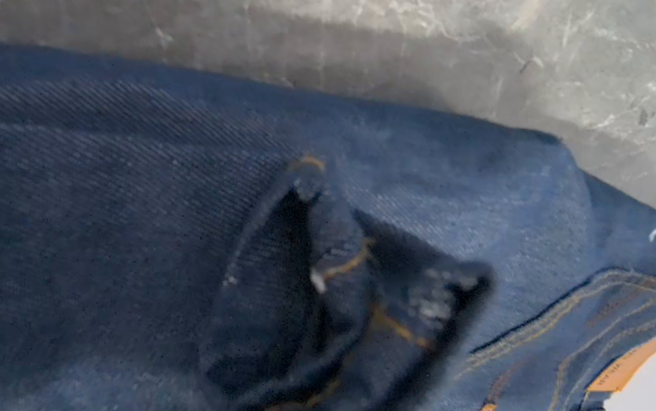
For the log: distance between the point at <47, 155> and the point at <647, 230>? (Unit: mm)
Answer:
246 millimeters
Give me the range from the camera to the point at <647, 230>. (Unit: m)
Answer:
0.240 meters
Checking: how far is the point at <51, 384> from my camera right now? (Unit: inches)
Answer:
4.1 inches
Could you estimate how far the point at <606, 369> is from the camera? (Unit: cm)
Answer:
35.9 centimeters
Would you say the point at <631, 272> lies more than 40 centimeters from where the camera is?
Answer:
No
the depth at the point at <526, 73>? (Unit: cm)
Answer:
19.9 centimeters
